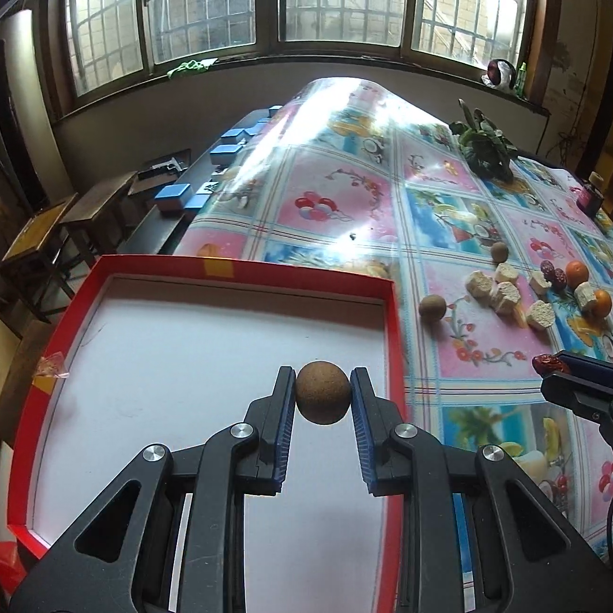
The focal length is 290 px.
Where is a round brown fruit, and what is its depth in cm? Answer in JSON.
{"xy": [323, 393], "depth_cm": 10.7}
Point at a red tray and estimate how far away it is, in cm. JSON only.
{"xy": [250, 270], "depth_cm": 21.9}
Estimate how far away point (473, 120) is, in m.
0.386
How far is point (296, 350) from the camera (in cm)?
20.3
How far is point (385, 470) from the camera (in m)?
0.069
